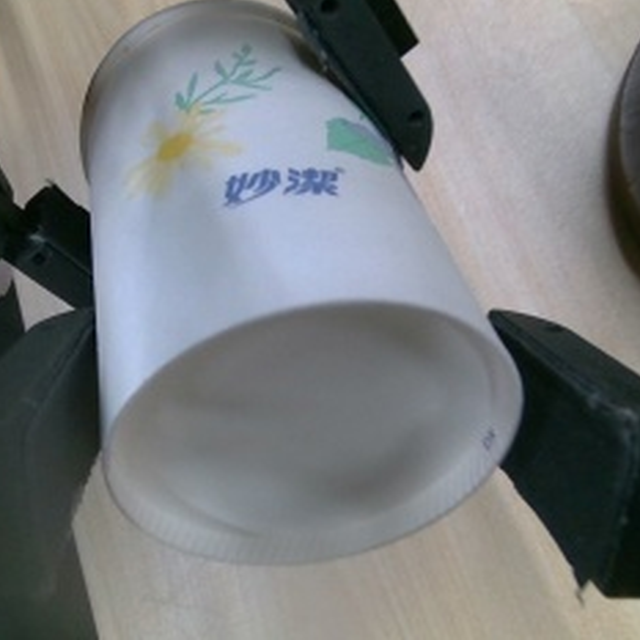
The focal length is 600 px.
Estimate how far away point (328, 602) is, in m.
0.16
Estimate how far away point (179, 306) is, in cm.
6.0
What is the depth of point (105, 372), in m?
0.07
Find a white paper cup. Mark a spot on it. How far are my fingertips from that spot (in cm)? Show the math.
Where the fingertips would meet: at (284, 355), depth ~ 11.2 cm
White paper cup: at (314, 388), depth ~ 6.6 cm
Ahead = object depth - fingertip depth = 6.6 - 11.2 = -4.6 cm
Right of the fingertips ~ 0.0 cm
Down from the fingertips ~ 0.0 cm
Straight-line distance = sqrt(ahead**2 + right**2 + down**2) = sqrt((-4.6)**2 + 0.0**2 + 0.0**2) = 4.6 cm
